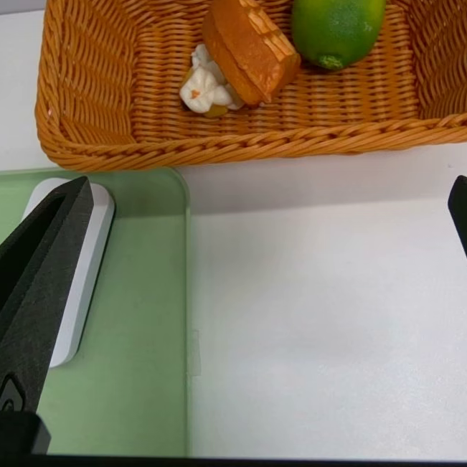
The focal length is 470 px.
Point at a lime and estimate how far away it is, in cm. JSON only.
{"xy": [338, 6], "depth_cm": 30.8}
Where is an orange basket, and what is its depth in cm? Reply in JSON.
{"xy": [434, 91], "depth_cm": 33.1}
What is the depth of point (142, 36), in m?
0.390
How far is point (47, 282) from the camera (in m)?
0.089
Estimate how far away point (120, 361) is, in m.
0.328
